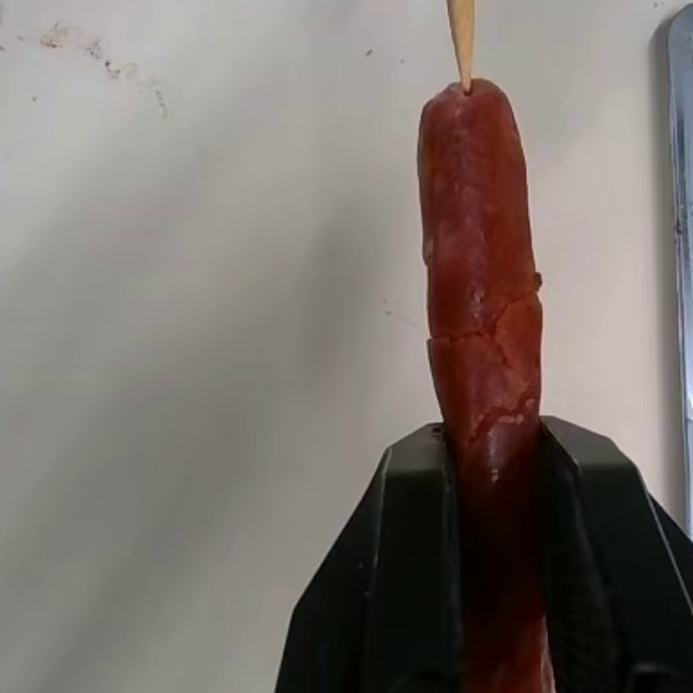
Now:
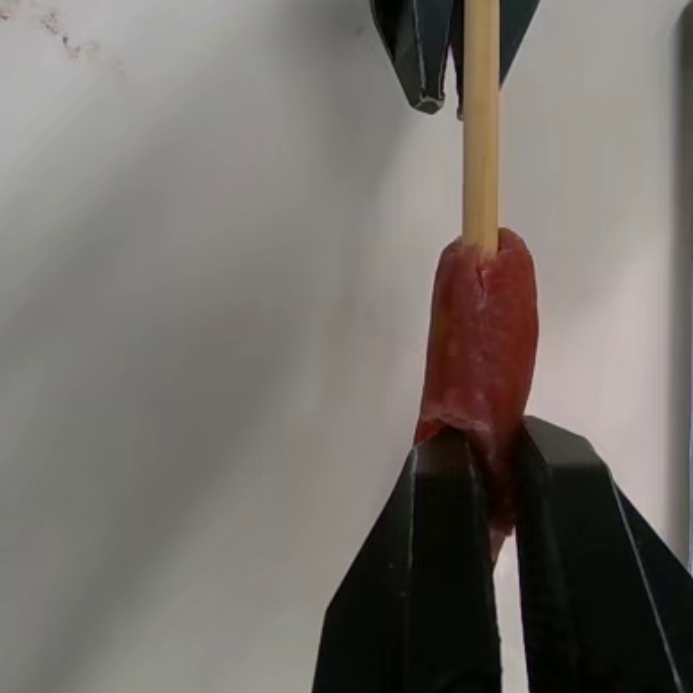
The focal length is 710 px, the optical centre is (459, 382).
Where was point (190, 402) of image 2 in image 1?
[221, 381]
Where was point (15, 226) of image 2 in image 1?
[61, 226]
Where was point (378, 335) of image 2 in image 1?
[392, 318]
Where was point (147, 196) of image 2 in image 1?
[181, 197]
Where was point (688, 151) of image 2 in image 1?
[666, 151]
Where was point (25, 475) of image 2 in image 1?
[69, 450]
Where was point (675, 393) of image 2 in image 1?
[666, 366]
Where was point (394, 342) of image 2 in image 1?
[407, 324]
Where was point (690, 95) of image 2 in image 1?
[665, 103]
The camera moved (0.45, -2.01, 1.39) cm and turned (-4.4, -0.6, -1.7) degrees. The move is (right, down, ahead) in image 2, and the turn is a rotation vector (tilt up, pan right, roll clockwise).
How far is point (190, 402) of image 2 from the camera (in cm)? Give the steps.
Same point in image 1: (221, 381)
Lens distortion: small
With the camera's turn undone = (221, 381) rotated by (4.4, 0.6, 1.7) degrees = (229, 320)
Disparity in y = 320 - 402 = -82 px
Pixels from centre = 320 - 382 = -62 px
Depth = (focal length · move down - pixels from centre · move ahead) / disparity = (710 · (-2.01) - (-62) · 1.39) / (-82) = (-1427.1 - (-86.18)) / (-82) = -1340.92 / (-82) = 16.4 cm
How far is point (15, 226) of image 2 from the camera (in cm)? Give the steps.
Same point in image 1: (61, 226)
Lens distortion: small
With the camera's turn undone = (61, 226) rotated by (4.4, 0.6, 1.7) degrees = (68, 157)
Disparity in y = 157 - 226 = -69 px
Pixels from centre = 157 - 382 = -225 px
Depth = (focal length · move down - pixels from centre · move ahead) / disparity = (710 · (-2.01) - (-225) · 1.39) / (-69) = (-1427.1 - (-312.75)) / (-69) = -1114.35 / (-69) = 16.1 cm
